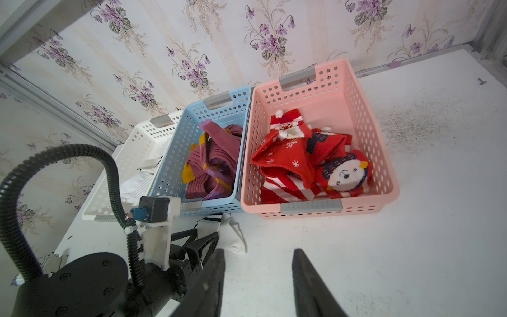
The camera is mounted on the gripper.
Q: Horizontally speaking, is the pink basket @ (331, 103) right of the tool tip? Answer yes or no.
A: yes
Q: Along the direction of approach, how far does the pink basket lie ahead of the tips? A rough figure will do.
A: Still 369mm.
